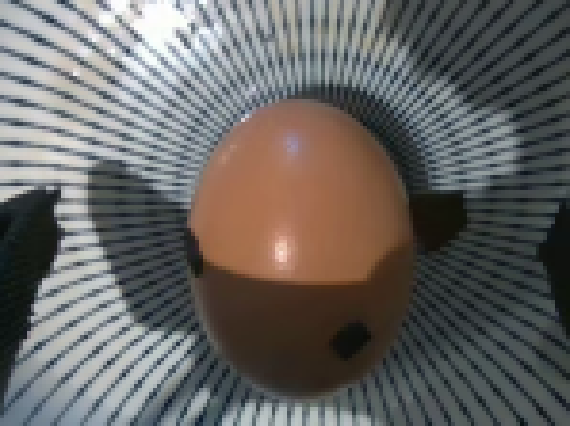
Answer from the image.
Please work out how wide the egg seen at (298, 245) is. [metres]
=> 0.045 m
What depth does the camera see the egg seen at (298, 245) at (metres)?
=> 0.109 m
